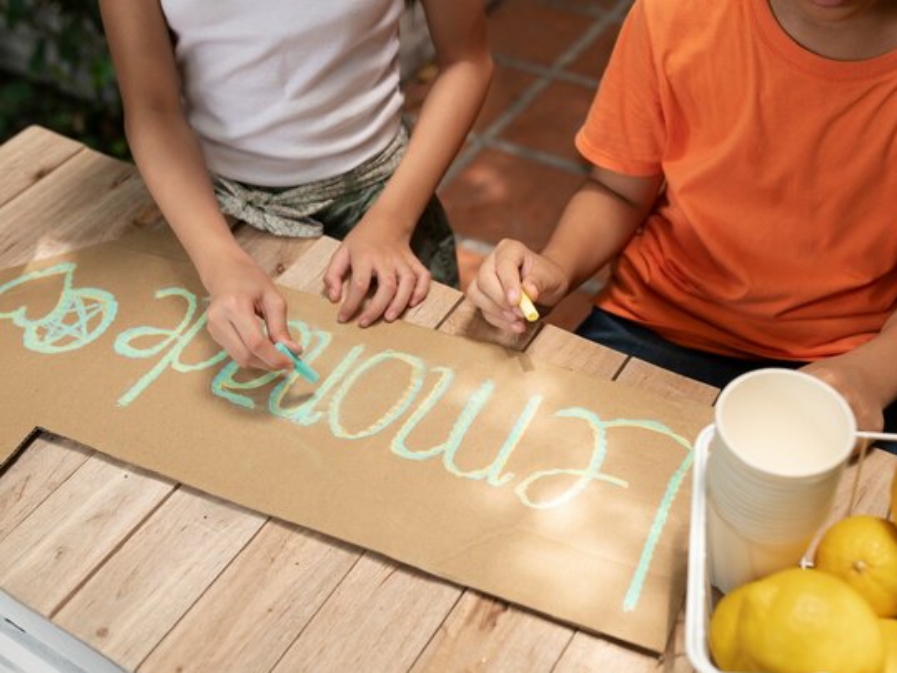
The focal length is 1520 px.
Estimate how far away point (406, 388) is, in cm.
106.1
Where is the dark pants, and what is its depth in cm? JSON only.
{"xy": [716, 363], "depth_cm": 123.5}
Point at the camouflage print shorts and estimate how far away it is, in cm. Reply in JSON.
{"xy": [341, 209], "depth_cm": 131.5}
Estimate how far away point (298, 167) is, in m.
1.28
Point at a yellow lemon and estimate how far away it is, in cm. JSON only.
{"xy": [811, 628], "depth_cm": 79.9}
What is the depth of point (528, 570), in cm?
95.5
